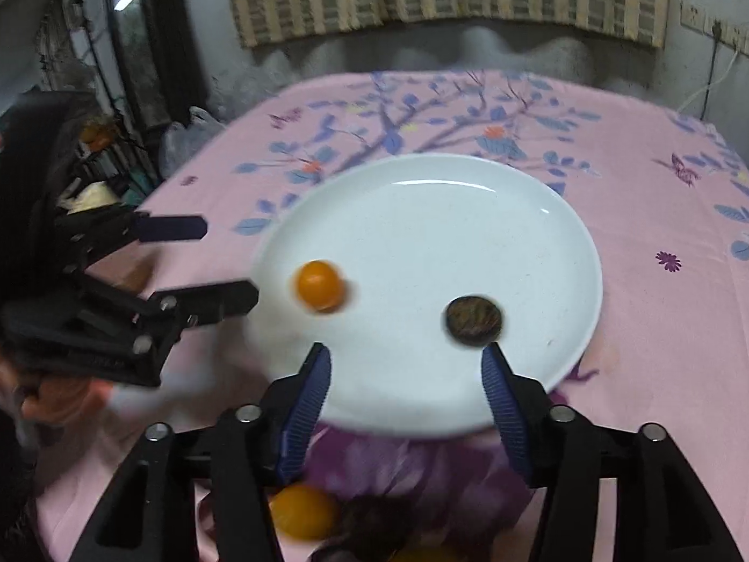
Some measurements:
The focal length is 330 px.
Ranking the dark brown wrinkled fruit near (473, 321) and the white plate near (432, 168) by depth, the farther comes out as the white plate.
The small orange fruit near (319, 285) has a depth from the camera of 21.6cm.
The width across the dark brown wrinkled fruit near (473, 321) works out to 3.7cm.
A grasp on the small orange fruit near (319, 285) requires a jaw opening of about 3.8cm.
